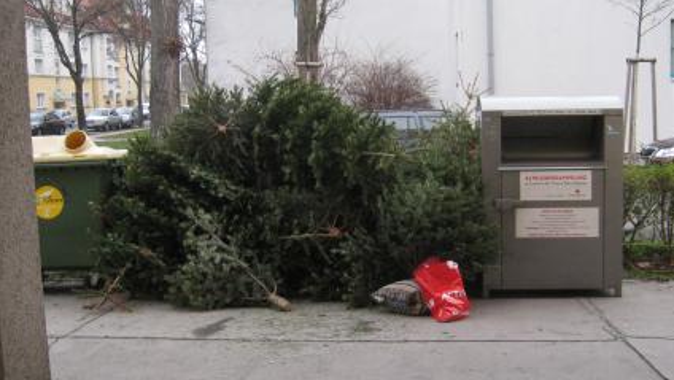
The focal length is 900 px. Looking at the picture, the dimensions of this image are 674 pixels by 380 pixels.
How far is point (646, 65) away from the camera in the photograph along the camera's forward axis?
21826mm

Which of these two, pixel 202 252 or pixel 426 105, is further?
pixel 426 105

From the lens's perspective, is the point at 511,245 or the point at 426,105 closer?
the point at 511,245

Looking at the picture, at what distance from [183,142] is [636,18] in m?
17.0

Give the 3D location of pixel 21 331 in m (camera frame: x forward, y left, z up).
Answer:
(4.47, 1.57, -0.71)

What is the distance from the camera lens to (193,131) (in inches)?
298

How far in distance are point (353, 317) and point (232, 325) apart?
90 centimetres

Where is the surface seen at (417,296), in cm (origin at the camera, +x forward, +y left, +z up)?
(657, -59, -78)

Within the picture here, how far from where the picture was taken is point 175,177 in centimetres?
750

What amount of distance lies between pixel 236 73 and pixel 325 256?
27508mm

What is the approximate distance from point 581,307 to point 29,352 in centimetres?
413

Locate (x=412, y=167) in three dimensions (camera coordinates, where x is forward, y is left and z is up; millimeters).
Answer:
(7344, -618, 182)

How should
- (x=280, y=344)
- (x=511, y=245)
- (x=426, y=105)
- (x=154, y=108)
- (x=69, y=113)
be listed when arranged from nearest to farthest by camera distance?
1. (x=280, y=344)
2. (x=511, y=245)
3. (x=154, y=108)
4. (x=426, y=105)
5. (x=69, y=113)

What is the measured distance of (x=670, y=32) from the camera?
22.1 metres

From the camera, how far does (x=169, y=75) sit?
634 inches

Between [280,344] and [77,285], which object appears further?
[77,285]

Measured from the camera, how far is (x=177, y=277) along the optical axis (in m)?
7.02

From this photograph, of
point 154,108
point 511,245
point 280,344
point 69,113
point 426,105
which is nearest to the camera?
point 280,344

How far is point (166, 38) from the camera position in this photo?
1561 centimetres

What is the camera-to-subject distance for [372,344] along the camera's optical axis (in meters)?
5.89

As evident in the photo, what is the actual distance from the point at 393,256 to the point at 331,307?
0.67 meters

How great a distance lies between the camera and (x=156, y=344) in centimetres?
601

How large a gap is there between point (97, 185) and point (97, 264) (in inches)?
28.0
